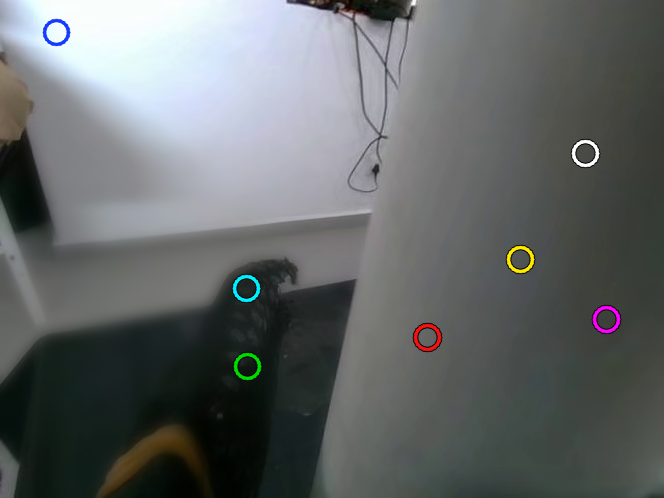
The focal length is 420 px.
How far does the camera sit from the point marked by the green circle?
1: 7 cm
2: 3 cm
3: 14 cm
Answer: 1
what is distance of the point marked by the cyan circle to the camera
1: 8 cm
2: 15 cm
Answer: 1
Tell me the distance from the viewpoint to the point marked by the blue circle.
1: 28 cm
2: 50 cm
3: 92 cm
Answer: 3
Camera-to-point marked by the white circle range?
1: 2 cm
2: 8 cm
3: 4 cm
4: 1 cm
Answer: 3
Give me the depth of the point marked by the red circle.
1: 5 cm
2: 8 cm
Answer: 1
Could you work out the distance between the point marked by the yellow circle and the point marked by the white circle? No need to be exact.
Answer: 1 cm
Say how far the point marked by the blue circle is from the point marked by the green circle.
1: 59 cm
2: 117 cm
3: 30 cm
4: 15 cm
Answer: 2
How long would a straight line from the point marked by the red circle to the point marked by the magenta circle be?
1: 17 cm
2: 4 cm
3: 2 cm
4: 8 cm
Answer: 3
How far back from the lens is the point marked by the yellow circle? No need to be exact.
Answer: 4 cm
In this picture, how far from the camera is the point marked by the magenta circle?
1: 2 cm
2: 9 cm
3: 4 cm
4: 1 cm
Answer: 3
